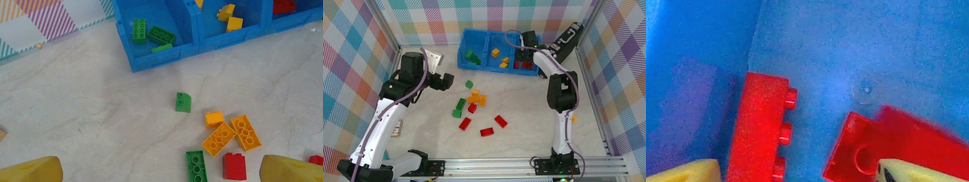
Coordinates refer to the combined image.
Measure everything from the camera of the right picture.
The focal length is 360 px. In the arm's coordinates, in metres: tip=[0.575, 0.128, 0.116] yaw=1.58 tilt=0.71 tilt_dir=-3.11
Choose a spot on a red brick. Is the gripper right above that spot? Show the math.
Red brick: at (760, 152)
Going straight down, the gripper lands at: (801, 157)
Offset right in the picture ≈ -0.017 m
Offset up in the picture ≈ 0.004 m
Picture right, in the arm's axes = (cos(yaw), sin(yaw)) = (cos(1.58), sin(1.58)) = (-0.009, 1.000)
Picture up, in the arm's axes = (-sin(yaw), cos(yaw)) = (-1.000, -0.009)
Move = offset right · picture right + offset up · picture up = -0.017 · (-0.009, 1.000) + 0.004 · (-1.000, -0.009) = (-0.004, -0.017) m
Goal = tip + move = (0.575, 0.128) + (-0.004, -0.017) = (0.571, 0.111) m
Distance to move = √((-0.004)² + (-0.017)²) = 0.017 m
Lined up (within 0.02 m)? 0.017 < 0.02, so yes
